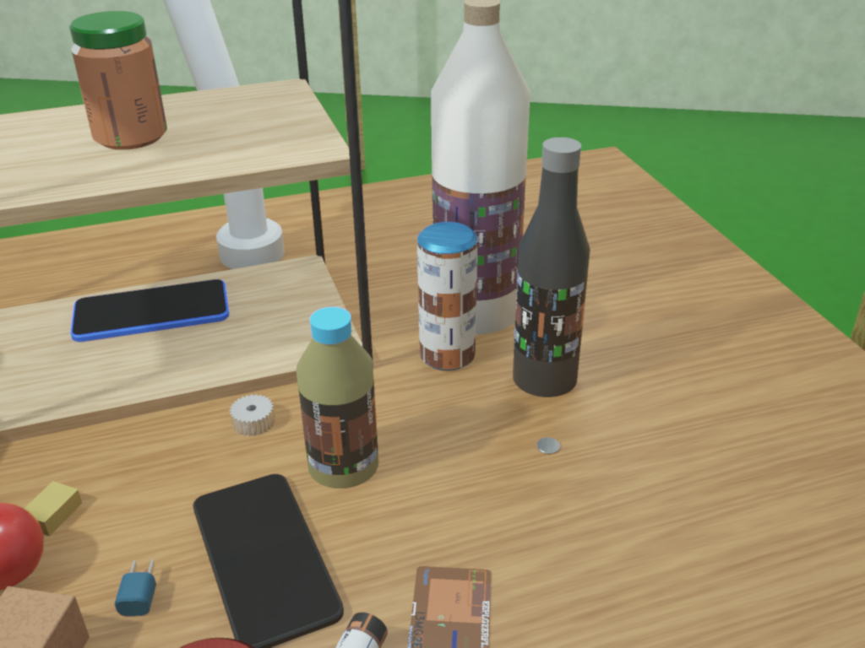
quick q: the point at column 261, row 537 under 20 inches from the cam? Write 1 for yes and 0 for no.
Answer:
0
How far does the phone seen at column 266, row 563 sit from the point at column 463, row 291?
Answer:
11.4 inches
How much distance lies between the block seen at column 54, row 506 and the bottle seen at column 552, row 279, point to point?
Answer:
16.9 inches
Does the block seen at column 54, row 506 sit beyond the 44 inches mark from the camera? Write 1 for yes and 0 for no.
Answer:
0
